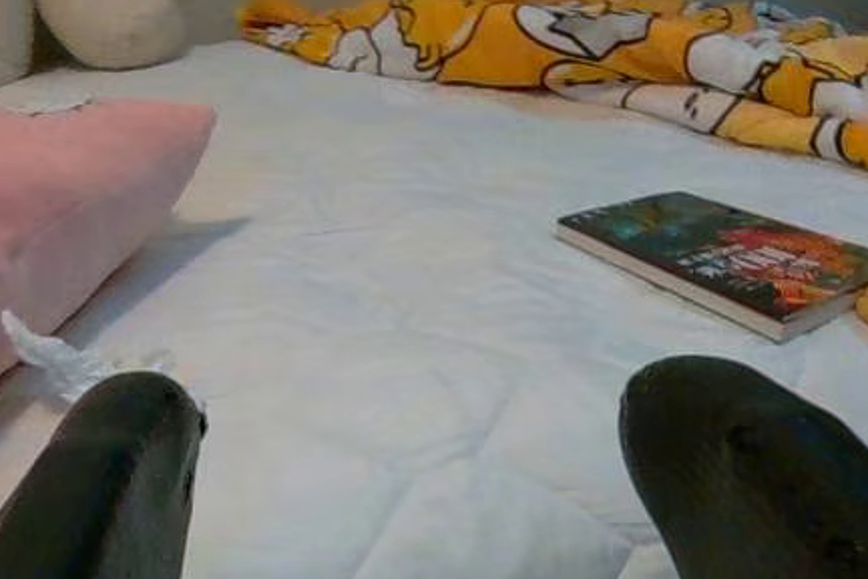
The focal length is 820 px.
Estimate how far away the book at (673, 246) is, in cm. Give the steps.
True size ~ 20.9 cm
Endpoints: (574, 215), (852, 303)
Apparent size = sqrt((852 - 574)**2 + (303 - 215)**2) = 292 px
Depth = focal length * true size / apparent size = 820 * 20.9 / 292 = 58.7 cm
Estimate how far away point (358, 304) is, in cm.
57.8
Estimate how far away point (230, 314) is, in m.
0.575
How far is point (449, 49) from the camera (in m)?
1.045
